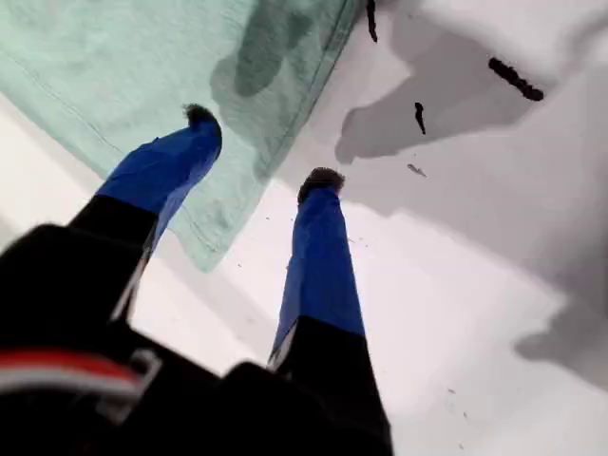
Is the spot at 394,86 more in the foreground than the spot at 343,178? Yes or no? yes
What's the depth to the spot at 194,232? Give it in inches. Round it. roughly 10 in
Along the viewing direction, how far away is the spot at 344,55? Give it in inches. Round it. roughly 6 in
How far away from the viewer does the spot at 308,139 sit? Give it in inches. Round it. roughly 7 in
